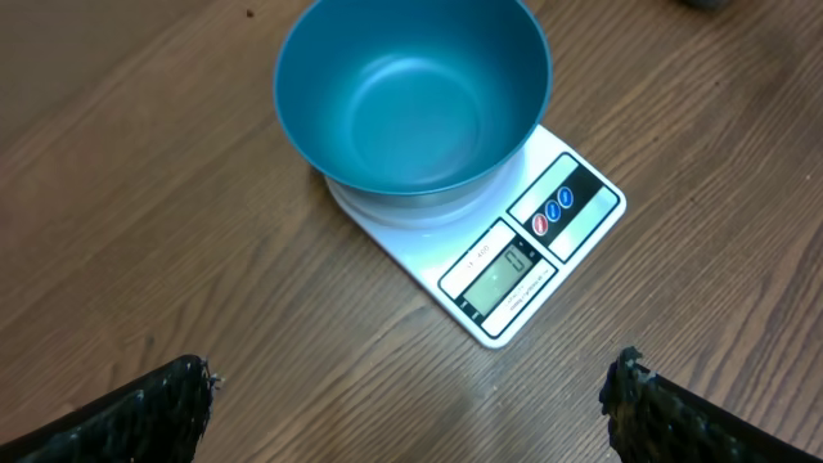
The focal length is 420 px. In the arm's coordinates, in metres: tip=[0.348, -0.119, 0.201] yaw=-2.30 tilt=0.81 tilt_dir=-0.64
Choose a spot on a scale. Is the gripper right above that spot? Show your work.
Scale: at (516, 263)
Where the gripper would land: (438, 384)
Gap right in the image ≈ 0.056 m
Gap up in the image ≈ 0.080 m
Image right, in the arm's axes = (cos(yaw), sin(yaw)) = (cos(-2.30), sin(-2.30)) = (-0.666, -0.746)
Image up, in the arm's axes = (-sin(yaw), cos(yaw)) = (0.746, -0.666)
Move = gap right × image right + gap up × image up = 0.056 × (-0.666, -0.746) + 0.080 × (0.746, -0.666) = (0.022, -0.095) m
Goal = tip + move = (0.348, -0.119) + (0.022, -0.095) = (0.370, -0.214) m
Length of the move = √(0.022² + (-0.095)²) = 0.098 m
Lined up (within 0.02 m)? 0.098 ≥ 0.02, so no
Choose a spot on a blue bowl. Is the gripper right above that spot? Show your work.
Blue bowl: at (412, 95)
Where the gripper would land: (438, 384)
Gap right in the image ≈ -0.015 m
Gap up in the image ≈ 0.205 m
Image right, in the arm's axes = (cos(yaw), sin(yaw)) = (cos(-2.30), sin(-2.30)) = (-0.666, -0.746)
Image up, in the arm's axes = (-sin(yaw), cos(yaw)) = (0.746, -0.666)
Move = gap right × image right + gap up × image up = -0.015 × (-0.666, -0.746) + 0.205 × (0.746, -0.666) = (0.163, -0.125) m
Goal = tip + move = (0.348, -0.119) + (0.163, -0.125) = (0.511, -0.244) m
Length of the move = √(0.163² + (-0.125)²) = 0.205 m
Lined up (within 0.02 m)? 0.205 ≥ 0.02, so no
